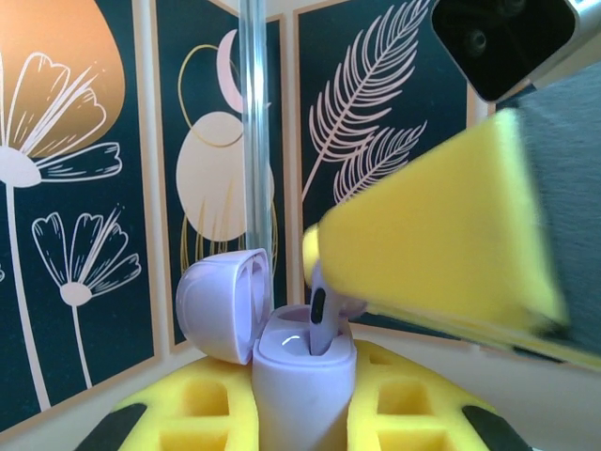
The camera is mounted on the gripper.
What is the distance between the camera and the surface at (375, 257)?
It's roughly 0.068 m from the lens.

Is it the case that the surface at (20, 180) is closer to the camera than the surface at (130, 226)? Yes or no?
Yes

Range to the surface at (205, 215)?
The camera is 0.691 m from the surface at (205, 215).

